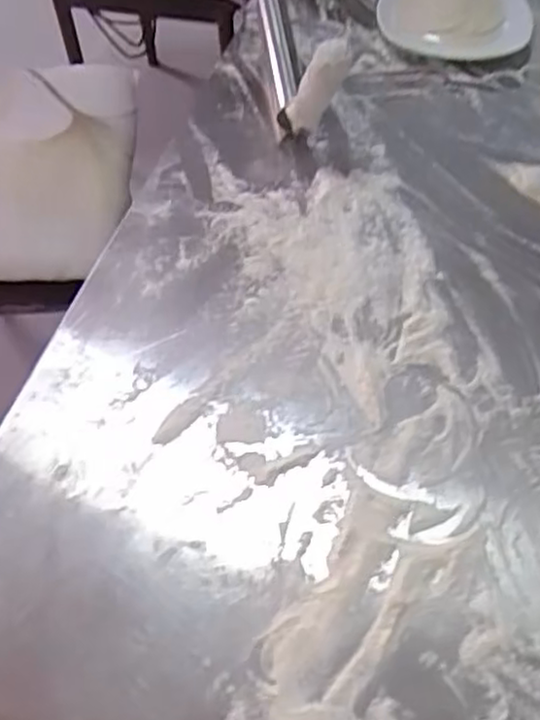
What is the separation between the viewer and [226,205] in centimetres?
70.9

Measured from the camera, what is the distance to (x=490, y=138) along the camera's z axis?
74.5 centimetres

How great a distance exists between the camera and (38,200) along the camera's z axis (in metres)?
0.92

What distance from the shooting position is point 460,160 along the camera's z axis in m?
0.73

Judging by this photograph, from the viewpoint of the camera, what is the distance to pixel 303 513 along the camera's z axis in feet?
1.73

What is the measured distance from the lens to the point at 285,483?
54.2 cm

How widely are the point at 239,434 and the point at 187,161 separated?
31.8 centimetres

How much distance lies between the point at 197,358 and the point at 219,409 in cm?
5.4

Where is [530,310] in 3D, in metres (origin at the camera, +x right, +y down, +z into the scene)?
(0.232, -0.045, 0.622)

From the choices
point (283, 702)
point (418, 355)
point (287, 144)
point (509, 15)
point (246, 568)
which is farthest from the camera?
point (509, 15)

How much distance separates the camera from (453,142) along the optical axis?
74.2cm

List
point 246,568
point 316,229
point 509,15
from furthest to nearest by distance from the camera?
point 509,15 > point 316,229 > point 246,568

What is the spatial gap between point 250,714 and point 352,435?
0.21 meters

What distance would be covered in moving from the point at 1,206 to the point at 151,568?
1.882 ft

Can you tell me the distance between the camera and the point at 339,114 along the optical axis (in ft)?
2.46

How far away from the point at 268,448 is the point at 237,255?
0.20 meters

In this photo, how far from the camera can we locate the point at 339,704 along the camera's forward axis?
0.46 metres

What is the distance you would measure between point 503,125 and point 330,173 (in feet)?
0.67

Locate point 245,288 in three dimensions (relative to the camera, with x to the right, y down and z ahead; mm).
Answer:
(-22, -65, 646)

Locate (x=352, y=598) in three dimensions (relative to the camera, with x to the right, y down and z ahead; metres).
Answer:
(0.056, 0.162, 0.490)

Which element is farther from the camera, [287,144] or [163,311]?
[287,144]

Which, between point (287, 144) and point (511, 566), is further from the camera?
point (287, 144)

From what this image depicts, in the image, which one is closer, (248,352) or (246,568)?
(246,568)
